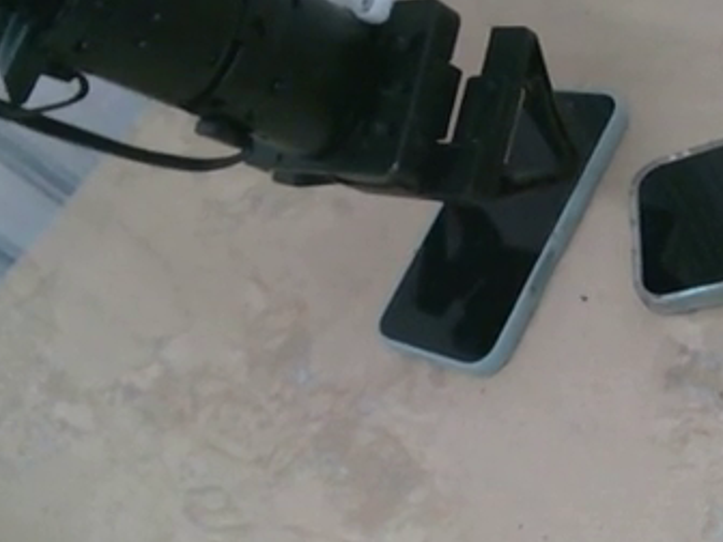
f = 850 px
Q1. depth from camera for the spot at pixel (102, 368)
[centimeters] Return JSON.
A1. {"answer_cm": 53.4}

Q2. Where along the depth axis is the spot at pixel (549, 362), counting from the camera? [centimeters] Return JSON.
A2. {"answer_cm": 34.6}

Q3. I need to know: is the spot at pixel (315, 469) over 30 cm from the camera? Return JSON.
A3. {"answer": true}

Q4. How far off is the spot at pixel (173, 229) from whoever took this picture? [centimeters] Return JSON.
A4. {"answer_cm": 57.3}

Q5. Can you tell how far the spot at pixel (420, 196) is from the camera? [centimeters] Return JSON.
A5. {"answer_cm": 32.0}

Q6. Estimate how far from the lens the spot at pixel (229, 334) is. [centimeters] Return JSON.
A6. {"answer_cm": 48.1}

